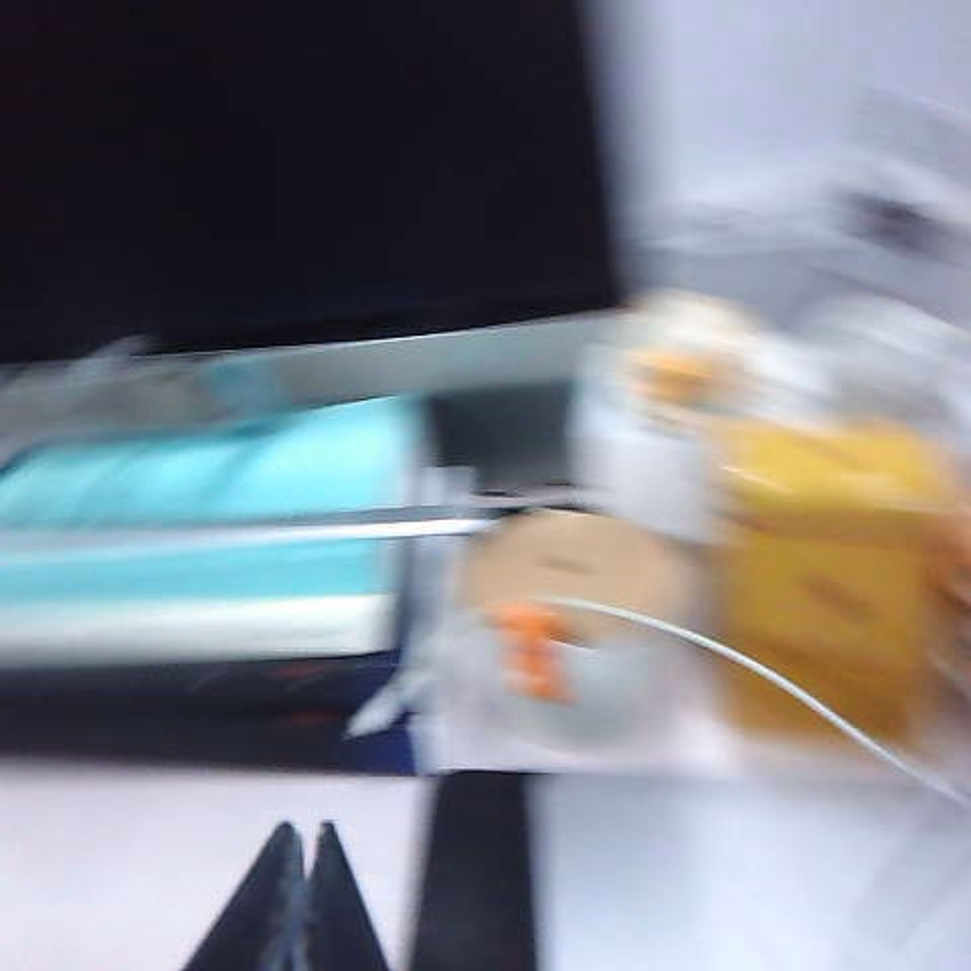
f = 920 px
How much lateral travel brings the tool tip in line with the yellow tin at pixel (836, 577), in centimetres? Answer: Approximately 18.5 cm right.
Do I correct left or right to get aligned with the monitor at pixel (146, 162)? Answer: It's left for the monitor at pixel (146, 162).
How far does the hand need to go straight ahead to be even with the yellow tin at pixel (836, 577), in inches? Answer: Approx. 9.8 in.
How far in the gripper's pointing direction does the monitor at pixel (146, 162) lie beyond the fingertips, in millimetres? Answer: Around 374 mm forward.
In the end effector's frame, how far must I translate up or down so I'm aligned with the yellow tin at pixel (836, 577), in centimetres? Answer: Move 15.2 cm down.
